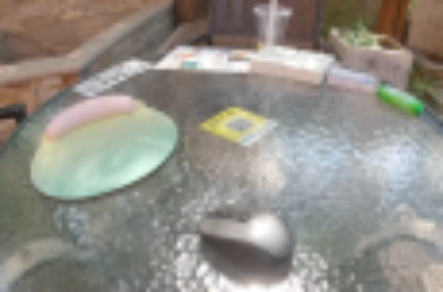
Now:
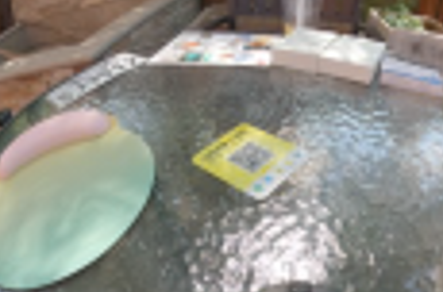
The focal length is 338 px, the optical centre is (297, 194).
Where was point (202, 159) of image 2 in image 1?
[207, 125]
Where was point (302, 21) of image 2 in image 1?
[272, 39]
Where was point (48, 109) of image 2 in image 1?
[77, 98]
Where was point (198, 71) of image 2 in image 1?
[196, 74]
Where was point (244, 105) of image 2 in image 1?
[232, 97]
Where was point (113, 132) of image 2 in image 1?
[141, 110]
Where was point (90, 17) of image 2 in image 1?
[69, 31]
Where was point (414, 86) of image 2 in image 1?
[352, 86]
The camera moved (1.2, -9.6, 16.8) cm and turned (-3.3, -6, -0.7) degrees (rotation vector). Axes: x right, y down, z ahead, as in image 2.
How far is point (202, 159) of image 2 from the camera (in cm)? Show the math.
Match in image 1: (207, 125)
Lens distortion: small
With the camera's turn undone = (207, 125) rotated by (3.3, 6, 0.7) degrees = (244, 105)
Shift in y = 105 − 159 = -54 px
Pixels from centre = 105 − 194 = -89 px
Depth = (focal length × move down − pixels from centre × move ahead) / shift = (338 × (-9.6) − (-89) × 16.8) / (-54) = (-3244.8 − (-1495.2)) / (-54) = -1749.6 / (-54) = 32.4 cm
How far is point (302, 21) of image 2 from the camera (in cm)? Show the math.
Match in image 1: (272, 39)
Lens distortion: too large to triangulate
Depth ≈ 54.3 cm
